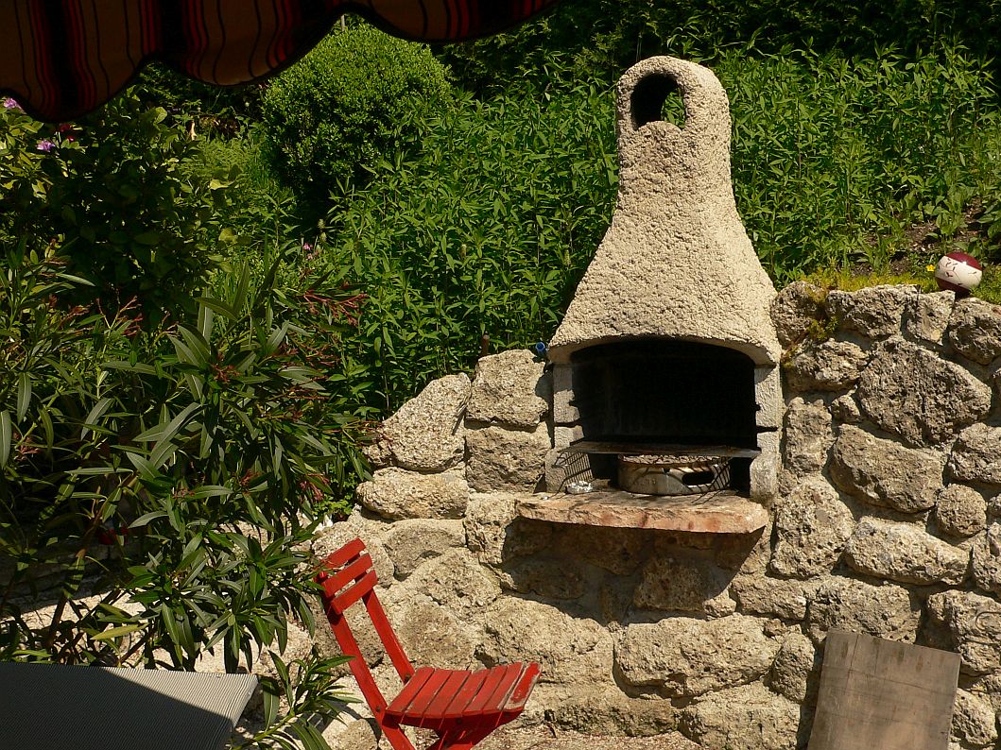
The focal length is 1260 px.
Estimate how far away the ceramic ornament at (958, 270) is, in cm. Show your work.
Edge pixels: (934, 273), (982, 273)
Real size ≈ 14.6 cm
Size in pixels = 982 − 934 = 48 px
Depth = focal length × real size ÷ size in pixels = 1260 × 14.6 ÷ 48 = 383.2 cm
